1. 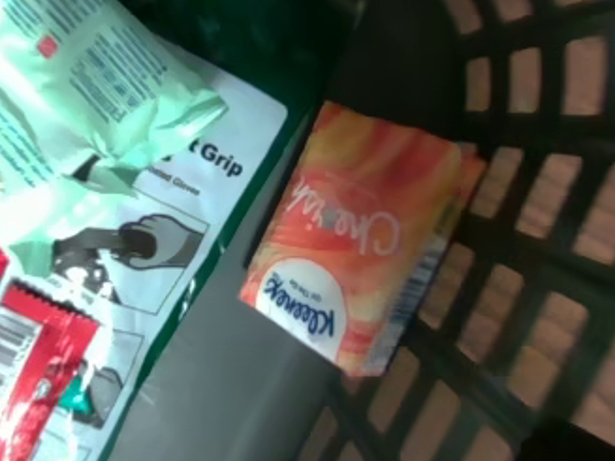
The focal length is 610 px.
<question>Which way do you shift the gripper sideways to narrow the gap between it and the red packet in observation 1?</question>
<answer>left</answer>
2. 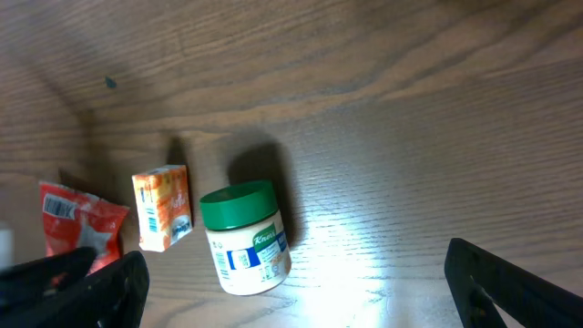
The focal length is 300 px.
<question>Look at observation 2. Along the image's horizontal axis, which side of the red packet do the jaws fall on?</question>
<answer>right</answer>
